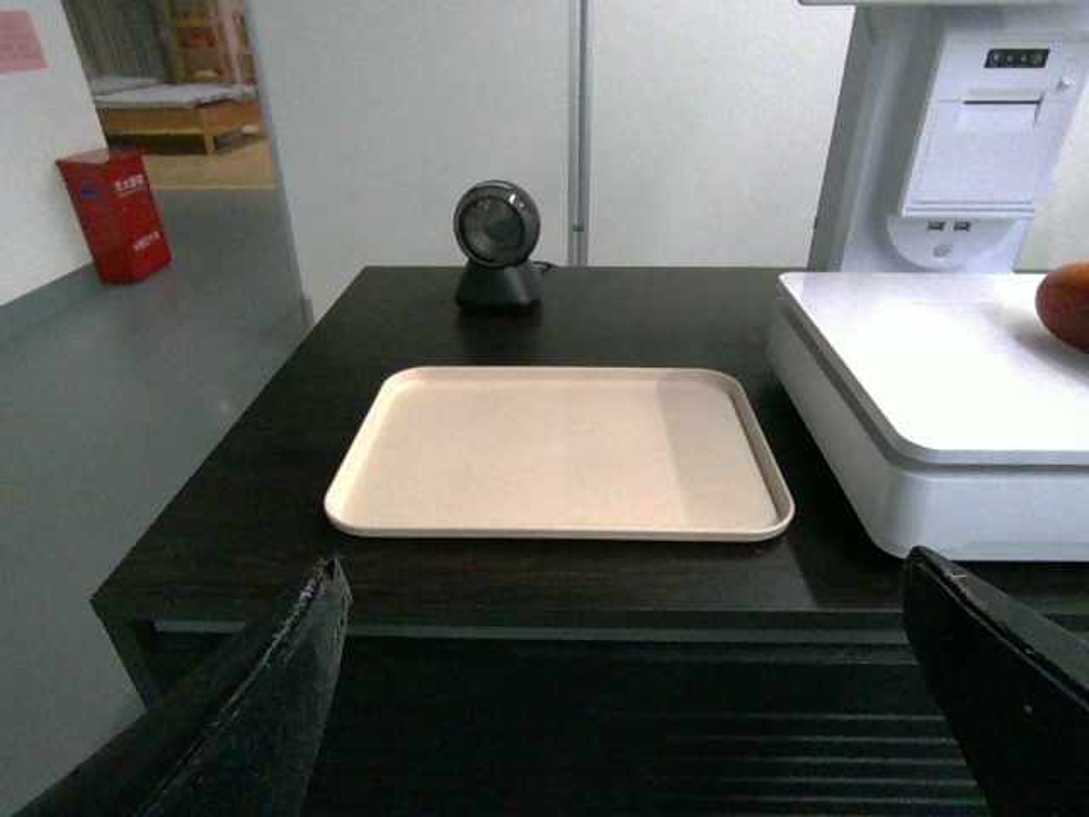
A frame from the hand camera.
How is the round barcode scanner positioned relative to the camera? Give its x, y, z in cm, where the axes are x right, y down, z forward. (-6.7, -21.7, 71.7)
